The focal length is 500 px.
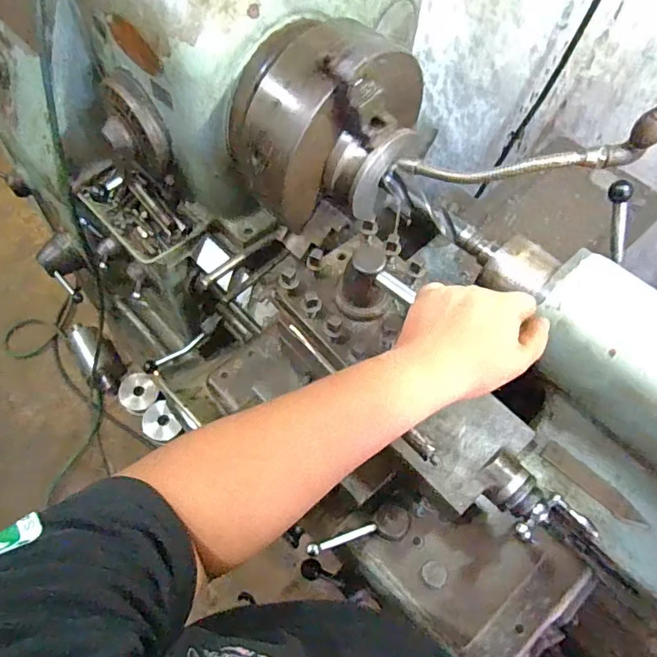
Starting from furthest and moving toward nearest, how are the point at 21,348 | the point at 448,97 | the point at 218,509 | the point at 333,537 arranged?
the point at 21,348 → the point at 448,97 → the point at 333,537 → the point at 218,509

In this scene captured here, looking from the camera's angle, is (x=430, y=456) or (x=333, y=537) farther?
(x=333, y=537)

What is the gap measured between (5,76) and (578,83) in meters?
1.085

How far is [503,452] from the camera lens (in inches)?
22.56

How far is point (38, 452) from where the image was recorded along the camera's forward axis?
53.21 inches

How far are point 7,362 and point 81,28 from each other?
113.9 cm

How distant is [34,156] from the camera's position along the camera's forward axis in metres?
0.885

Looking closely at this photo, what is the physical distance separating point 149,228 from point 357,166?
0.410 metres

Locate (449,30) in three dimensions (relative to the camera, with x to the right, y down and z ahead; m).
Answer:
(0.270, -0.678, 1.224)

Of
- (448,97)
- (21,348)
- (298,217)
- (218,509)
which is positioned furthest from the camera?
(21,348)

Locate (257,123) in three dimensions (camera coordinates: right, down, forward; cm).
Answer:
(-9.2, -25.0, 62.9)

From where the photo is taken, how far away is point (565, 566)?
61.2cm

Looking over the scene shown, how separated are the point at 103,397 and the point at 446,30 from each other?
1307mm

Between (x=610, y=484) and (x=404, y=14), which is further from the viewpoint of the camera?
(x=404, y=14)

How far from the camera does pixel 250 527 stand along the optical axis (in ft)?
1.138

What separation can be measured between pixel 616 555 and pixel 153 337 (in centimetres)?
96.3

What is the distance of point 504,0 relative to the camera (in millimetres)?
1103

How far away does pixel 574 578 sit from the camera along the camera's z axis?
0.613m

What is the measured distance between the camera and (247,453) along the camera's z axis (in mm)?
359

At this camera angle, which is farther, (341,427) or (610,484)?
(610,484)

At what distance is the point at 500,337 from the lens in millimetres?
397

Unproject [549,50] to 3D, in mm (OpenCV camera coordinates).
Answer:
(438, -554, 1088)

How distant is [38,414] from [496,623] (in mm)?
1371
